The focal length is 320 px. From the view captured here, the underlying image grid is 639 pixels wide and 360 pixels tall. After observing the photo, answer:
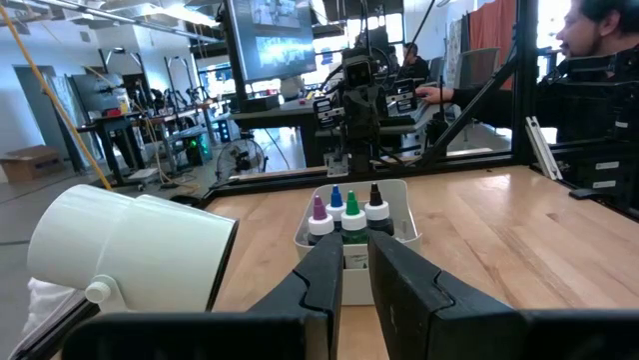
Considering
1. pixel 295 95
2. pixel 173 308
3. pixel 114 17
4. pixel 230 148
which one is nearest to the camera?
pixel 173 308

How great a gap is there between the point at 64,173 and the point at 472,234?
6.85 metres

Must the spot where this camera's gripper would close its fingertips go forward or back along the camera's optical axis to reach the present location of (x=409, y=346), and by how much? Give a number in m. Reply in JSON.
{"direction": "back", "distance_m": 0.039}

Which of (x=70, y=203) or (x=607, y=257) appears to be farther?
(x=607, y=257)

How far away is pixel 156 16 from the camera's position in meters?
4.42

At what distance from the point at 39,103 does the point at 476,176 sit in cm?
622.7

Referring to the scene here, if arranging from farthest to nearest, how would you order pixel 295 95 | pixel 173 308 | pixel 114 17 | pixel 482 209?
1. pixel 114 17
2. pixel 295 95
3. pixel 482 209
4. pixel 173 308

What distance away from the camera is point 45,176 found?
16.887ft

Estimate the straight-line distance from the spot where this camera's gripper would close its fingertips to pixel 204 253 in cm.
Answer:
21.0

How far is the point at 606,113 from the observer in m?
0.76

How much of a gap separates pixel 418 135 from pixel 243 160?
109.48 inches

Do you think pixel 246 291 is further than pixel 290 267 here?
No

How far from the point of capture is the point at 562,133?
0.84m

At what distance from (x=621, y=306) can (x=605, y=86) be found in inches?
26.11

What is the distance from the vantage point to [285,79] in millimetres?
1528

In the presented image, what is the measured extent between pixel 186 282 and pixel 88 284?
8.2 centimetres

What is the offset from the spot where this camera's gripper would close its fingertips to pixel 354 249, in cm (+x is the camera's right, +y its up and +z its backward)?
(2.4, -4.8, -22.3)

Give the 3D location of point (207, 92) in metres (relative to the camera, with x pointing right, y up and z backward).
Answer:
(-1.621, 1.292, -4.558)

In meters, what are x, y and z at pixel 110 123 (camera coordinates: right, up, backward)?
(-2.456, 0.703, -3.725)

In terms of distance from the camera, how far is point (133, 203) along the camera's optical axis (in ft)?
0.96

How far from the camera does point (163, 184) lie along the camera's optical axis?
3964 mm

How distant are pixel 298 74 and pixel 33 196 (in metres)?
4.83

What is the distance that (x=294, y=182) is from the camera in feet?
2.59

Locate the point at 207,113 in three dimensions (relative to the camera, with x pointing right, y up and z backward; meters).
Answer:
(-1.651, 1.014, -4.645)

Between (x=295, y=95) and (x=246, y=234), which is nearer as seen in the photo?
(x=246, y=234)

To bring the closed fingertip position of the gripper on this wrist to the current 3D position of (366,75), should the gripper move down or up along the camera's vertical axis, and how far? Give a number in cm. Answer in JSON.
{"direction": "up", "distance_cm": 21.4}

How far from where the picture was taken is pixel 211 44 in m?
4.64
